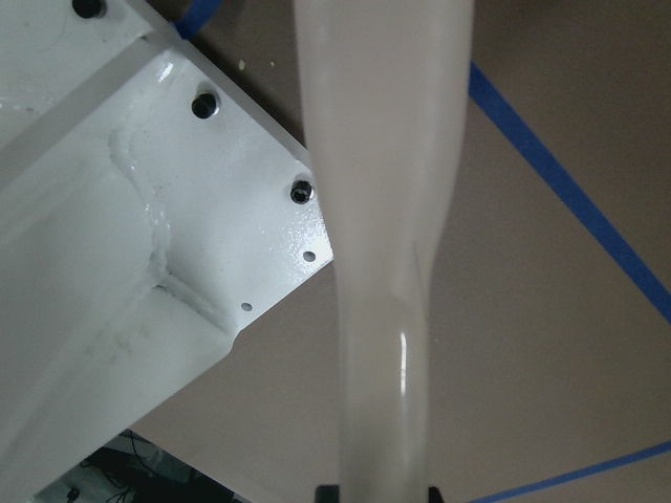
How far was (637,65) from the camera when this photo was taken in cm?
19.7

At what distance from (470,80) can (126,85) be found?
0.142 metres

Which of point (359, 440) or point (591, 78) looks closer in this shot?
point (359, 440)

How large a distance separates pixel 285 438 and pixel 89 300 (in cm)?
22.3

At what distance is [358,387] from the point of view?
134mm

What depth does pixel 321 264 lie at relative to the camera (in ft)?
0.877

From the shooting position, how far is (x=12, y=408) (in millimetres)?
189

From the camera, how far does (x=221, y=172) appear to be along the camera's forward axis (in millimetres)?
243

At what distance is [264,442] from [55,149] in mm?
308

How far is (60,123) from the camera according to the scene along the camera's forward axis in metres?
0.170

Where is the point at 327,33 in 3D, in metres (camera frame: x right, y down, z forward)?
(-0.003, -0.072, 0.161)

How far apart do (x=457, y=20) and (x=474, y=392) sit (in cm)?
24.4

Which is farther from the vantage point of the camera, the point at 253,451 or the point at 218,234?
the point at 253,451

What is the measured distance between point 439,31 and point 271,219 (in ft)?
0.428

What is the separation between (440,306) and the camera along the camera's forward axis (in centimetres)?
28.7

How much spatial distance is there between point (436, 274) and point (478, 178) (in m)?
0.063

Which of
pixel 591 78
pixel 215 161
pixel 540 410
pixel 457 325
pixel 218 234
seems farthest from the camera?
pixel 540 410

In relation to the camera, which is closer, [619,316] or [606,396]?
[619,316]

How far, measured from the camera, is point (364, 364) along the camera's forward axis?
0.444ft

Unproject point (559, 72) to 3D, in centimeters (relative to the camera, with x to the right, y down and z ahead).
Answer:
(9.4, -7.5, 20.3)

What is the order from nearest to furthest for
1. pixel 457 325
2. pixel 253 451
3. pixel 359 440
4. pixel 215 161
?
1. pixel 359 440
2. pixel 215 161
3. pixel 457 325
4. pixel 253 451

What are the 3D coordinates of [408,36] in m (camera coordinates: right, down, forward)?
(0.023, -0.068, 0.154)

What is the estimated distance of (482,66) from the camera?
0.207 meters
